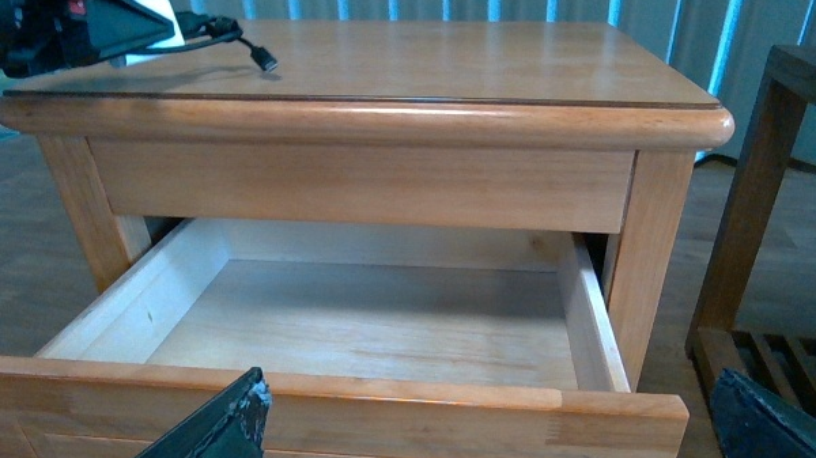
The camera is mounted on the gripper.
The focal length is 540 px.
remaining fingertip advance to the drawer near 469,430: 10 cm
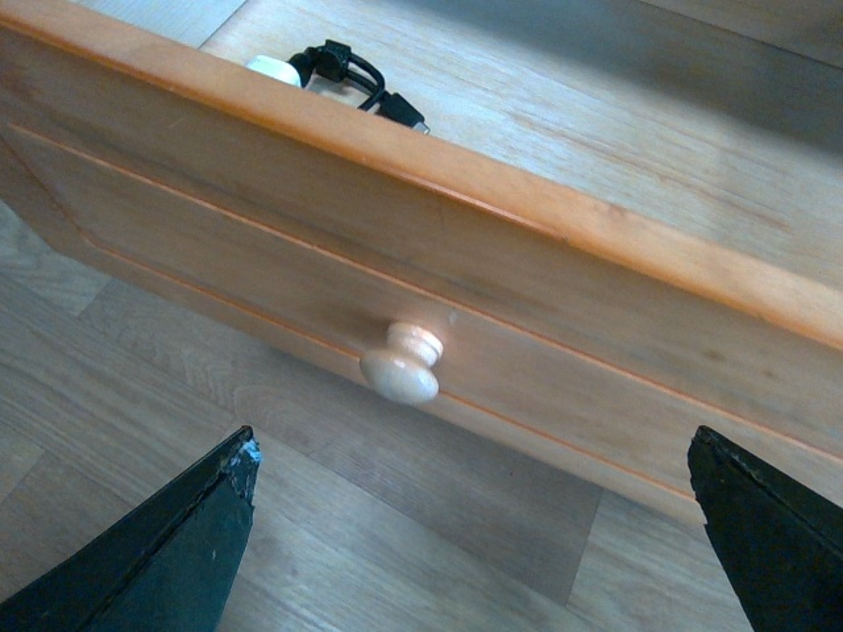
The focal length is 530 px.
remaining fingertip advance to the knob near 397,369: 5 cm
